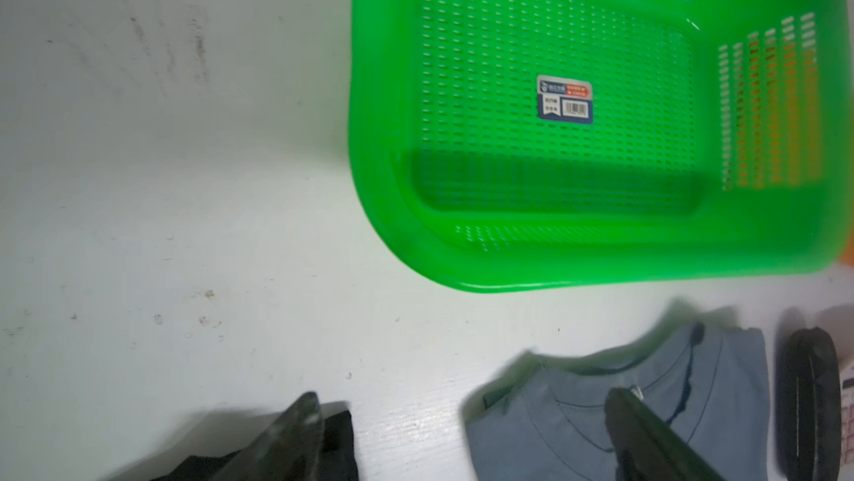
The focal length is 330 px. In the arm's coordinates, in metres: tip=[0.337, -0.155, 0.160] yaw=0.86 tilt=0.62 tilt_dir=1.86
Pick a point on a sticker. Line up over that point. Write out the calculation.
Sticker: at (565, 96)
Going straight down, the gripper lands at: (391, 303)
Offset right in the picture: about 0.146 m
Offset up in the picture: about 0.157 m
Picture right, in the arm's axes = (cos(yaw), sin(yaw)) = (cos(0.86), sin(0.86)) = (0.652, 0.758)
Picture up, in the arm's axes = (-sin(yaw), cos(yaw)) = (-0.758, 0.652)
Move = offset right * picture right + offset up * picture up = 0.146 * (0.652, 0.758) + 0.157 * (-0.758, 0.652) = (-0.024, 0.213) m
New position = tip + move = (0.337, -0.155) + (-0.024, 0.213) = (0.313, 0.058) m
Distance to move = sqrt((-0.024)^2 + 0.213^2) = 0.214 m
Lined up to begin with (within 0.02 m)? 0.214 >= 0.02, so no
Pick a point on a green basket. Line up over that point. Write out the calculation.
Green basket: at (601, 104)
Going straight down, the gripper lands at: (391, 303)
Offset right in the picture: about 0.185 m
Offset up in the picture: about 0.155 m
Picture right, in the arm's axes = (cos(yaw), sin(yaw)) = (cos(0.86), sin(0.86)) = (0.652, 0.758)
Picture up, in the arm's axes = (-sin(yaw), cos(yaw)) = (-0.758, 0.652)
Move = offset right * picture right + offset up * picture up = 0.185 * (0.652, 0.758) + 0.155 * (-0.758, 0.652) = (0.003, 0.241) m
New position = tip + move = (0.337, -0.155) + (0.003, 0.241) = (0.340, 0.086) m
Distance to move = sqrt(0.003^2 + 0.241^2) = 0.241 m
Lined up to begin with (within 0.02 m)? 0.241 >= 0.02, so no
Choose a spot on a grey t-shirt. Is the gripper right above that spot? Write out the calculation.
Grey t-shirt: at (538, 438)
Going straight down, the gripper lands at: (391, 303)
Offset right in the picture: about 0.109 m
Offset up in the picture: about -0.099 m
Picture right, in the arm's axes = (cos(yaw), sin(yaw)) = (cos(0.86), sin(0.86)) = (0.652, 0.758)
Picture up, in the arm's axes = (-sin(yaw), cos(yaw)) = (-0.758, 0.652)
Move = offset right * picture right + offset up * picture up = 0.109 * (0.652, 0.758) + (-0.099) * (-0.758, 0.652) = (0.146, 0.018) m
New position = tip + move = (0.337, -0.155) + (0.146, 0.018) = (0.483, -0.137) m
Distance to move = sqrt(0.146^2 + 0.018^2) = 0.147 m
Lined up (within 0.02 m)? 0.147 >= 0.02, so no
